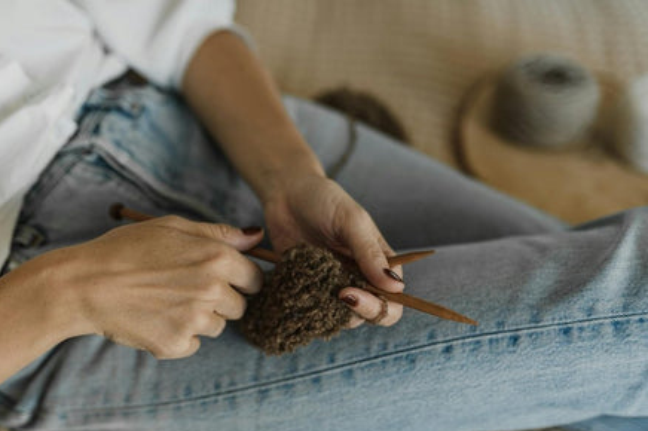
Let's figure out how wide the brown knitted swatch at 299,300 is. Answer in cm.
approximately 7 centimetres
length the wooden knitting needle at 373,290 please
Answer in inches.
approximately 8 inches
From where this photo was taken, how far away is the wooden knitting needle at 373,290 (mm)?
approximately 461 millimetres
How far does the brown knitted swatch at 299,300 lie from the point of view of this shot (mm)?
approximately 456 millimetres
